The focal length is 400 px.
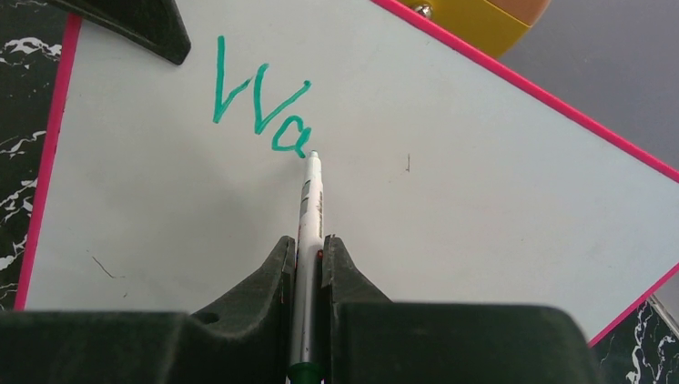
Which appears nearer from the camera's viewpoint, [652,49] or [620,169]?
[620,169]

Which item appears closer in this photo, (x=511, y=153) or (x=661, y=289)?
(x=511, y=153)

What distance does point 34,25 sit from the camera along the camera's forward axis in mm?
358

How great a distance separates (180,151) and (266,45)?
73 millimetres

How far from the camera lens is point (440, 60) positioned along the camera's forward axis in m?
0.206

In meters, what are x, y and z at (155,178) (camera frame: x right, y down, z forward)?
(-0.103, -0.007, 0.218)

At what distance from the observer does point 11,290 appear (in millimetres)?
285

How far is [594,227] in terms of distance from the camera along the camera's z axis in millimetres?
271

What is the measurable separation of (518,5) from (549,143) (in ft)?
0.704

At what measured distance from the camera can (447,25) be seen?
0.408 metres

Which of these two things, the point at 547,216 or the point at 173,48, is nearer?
the point at 173,48

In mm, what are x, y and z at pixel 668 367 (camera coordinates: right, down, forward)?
(489, 261, 586)

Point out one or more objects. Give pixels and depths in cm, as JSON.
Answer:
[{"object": "green marker", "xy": [309, 208], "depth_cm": 16.0}, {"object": "whiteboard", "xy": [473, 186], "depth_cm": 24.5}]

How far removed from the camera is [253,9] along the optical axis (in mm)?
184

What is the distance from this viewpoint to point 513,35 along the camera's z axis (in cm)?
41.3

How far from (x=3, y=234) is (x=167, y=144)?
0.643ft

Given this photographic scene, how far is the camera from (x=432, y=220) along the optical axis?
25.3cm

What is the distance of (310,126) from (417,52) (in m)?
0.067
